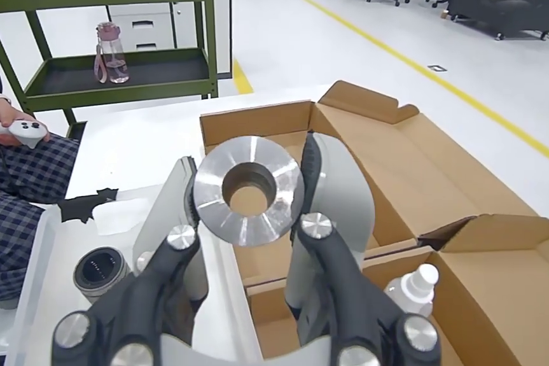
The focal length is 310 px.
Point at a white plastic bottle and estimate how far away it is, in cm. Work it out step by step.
Position in the image: (412, 291)
Opposite edges: (391, 283), (434, 291)
Span in pixels = sqrt((434 - 391)**2 + (291 - 283)**2) = 44 px
Real span ~ 3.5 cm
Distance = focal length * real span / span in pixels = 310 * 3.5 / 44 = 24.7 cm
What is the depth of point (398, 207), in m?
0.37
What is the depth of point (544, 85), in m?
2.25
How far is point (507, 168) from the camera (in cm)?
143.6
